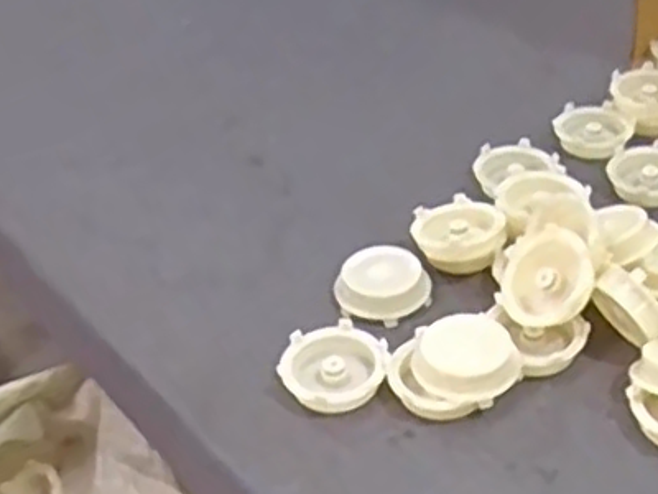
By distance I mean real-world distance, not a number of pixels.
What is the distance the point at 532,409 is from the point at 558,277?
0.253ft

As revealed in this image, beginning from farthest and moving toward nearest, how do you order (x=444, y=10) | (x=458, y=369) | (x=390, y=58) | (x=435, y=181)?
(x=444, y=10), (x=390, y=58), (x=435, y=181), (x=458, y=369)

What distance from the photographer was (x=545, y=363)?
1.733 feet

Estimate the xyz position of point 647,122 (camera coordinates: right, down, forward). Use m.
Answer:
(0.240, -0.094, 0.716)

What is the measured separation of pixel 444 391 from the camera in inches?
19.93

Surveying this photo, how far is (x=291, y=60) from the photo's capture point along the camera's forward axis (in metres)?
0.877

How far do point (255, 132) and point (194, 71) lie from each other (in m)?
0.160

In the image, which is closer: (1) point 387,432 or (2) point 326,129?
(1) point 387,432

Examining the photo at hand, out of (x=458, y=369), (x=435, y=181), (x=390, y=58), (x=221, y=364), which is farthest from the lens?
(x=390, y=58)

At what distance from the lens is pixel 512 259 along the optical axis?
56.6 cm

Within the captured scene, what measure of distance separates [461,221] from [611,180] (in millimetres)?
133

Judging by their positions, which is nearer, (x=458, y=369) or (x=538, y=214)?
(x=458, y=369)

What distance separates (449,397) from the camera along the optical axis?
1.658 feet

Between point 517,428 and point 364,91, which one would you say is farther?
point 364,91

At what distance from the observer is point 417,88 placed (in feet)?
2.650

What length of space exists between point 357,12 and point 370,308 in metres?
0.455

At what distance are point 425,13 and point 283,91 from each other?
0.203 m

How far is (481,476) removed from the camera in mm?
487

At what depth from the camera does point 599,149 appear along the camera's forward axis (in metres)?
0.695

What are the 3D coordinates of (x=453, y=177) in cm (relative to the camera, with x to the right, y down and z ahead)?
(8.9, -5.0, 69.0)

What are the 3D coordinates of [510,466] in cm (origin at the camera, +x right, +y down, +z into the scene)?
(9.3, 11.2, 48.8)

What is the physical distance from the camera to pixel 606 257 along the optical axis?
543mm

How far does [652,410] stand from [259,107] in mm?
443
